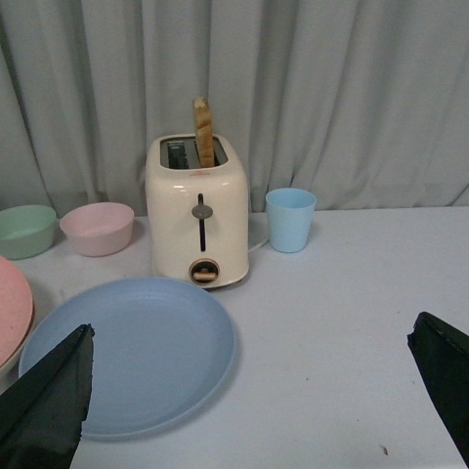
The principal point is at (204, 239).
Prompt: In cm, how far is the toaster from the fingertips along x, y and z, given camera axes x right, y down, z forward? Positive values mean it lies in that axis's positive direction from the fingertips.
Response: (-1.7, -6.6, 36.5)

